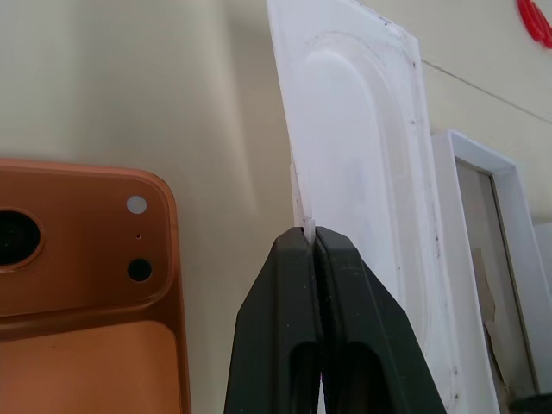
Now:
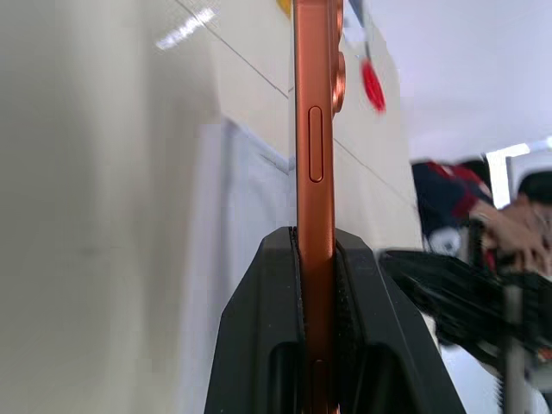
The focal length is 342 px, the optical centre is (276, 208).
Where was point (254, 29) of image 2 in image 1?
[398, 19]
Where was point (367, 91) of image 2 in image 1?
[530, 32]
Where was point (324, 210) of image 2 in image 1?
moved
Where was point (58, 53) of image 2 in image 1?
[257, 119]
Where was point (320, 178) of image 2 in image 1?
moved
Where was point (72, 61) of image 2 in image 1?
[268, 122]
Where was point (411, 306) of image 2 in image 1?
on the gripper
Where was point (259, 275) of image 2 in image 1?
on the gripper
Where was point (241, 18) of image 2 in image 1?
[384, 13]
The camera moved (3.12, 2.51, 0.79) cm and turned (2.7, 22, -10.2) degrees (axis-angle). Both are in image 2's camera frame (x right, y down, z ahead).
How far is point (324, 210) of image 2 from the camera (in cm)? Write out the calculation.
In image 1: it moved, so can't triangulate
Depth ≈ 7.8 cm
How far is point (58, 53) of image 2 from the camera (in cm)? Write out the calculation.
In image 1: (257, 119)
Lens distortion: small
Corrected for the turn = (257, 119) rotated by (-2.7, -22, 10.2) degrees = (134, 114)
Parallax in x = 134 − 58 = 76 px
Pixels from centre = 134 − 276 = -142 px
Depth = (focal length × move right − pixels from centre × move ahead) / parallax = (342 × 3.12 − (-142) × 0.79) / 76 = (1067.04 − (-112.18)) / 76 = 1179.22 / 76 = 15.5 cm
